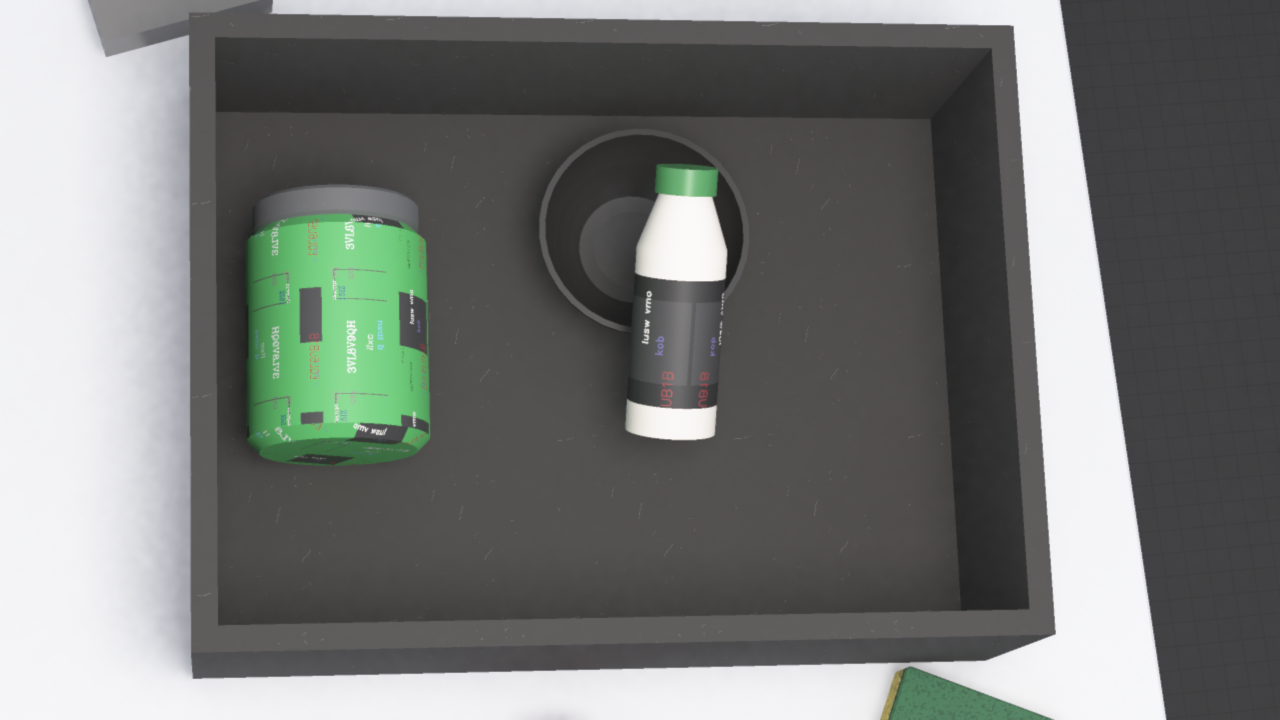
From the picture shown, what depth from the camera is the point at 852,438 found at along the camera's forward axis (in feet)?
4.57

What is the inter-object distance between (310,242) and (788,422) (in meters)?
0.27

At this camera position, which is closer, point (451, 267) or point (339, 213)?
point (339, 213)

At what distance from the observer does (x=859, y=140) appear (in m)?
1.43

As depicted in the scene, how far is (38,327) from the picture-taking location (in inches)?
52.92

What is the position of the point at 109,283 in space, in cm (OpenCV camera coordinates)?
(-26.6, -3.8, 135.4)

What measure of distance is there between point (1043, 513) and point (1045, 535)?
11 mm

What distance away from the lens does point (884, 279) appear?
4.640ft

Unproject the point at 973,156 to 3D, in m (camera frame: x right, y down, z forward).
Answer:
(0.167, -0.102, 1.357)

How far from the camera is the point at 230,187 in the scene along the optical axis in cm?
137.1

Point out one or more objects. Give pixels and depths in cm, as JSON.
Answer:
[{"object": "bottle", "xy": [677, 309], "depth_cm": 130.1}]

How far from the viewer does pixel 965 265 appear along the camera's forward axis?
4.501 ft

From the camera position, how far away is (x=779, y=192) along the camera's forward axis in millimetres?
1416

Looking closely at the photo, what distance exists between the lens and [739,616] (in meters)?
1.25

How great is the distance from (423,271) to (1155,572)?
1.11 meters

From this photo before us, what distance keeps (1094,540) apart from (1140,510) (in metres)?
0.89

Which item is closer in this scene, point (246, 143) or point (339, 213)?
point (339, 213)

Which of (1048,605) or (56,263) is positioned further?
(56,263)
